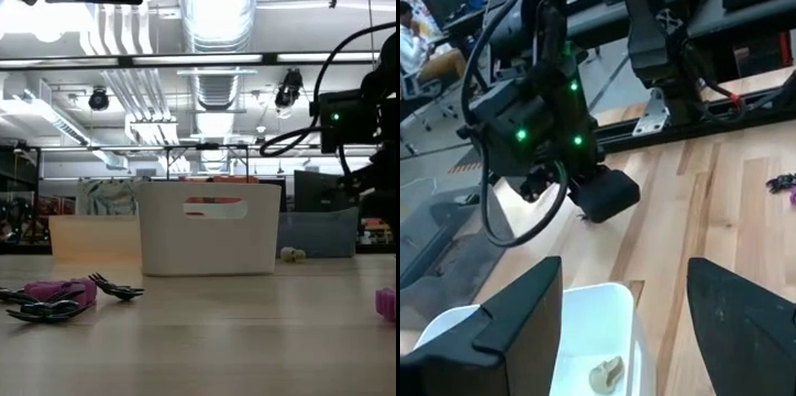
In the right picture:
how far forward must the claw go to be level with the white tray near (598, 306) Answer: Looks like 17.6 centimeters.
